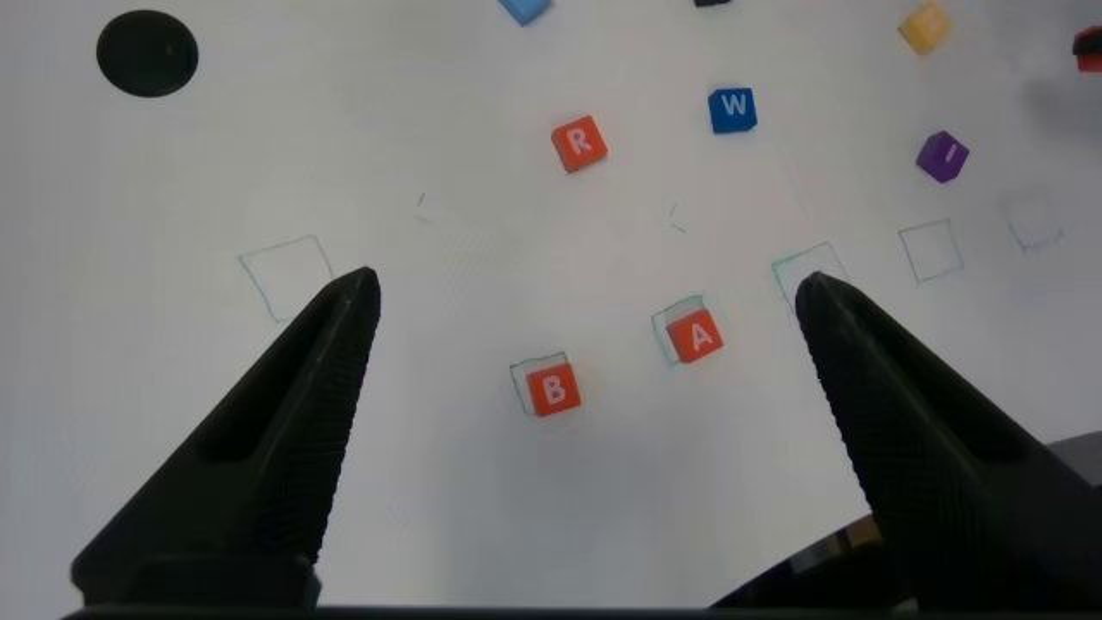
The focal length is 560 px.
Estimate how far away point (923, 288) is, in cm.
45.5
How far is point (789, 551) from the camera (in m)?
0.407
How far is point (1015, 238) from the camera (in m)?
0.478
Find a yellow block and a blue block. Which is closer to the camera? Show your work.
Yellow block: pixel (927, 26), depth ≈ 46.0 cm
Blue block: pixel (732, 109), depth ≈ 41.7 cm
Compare the depths: 41.7 < 46.0
Answer: blue block
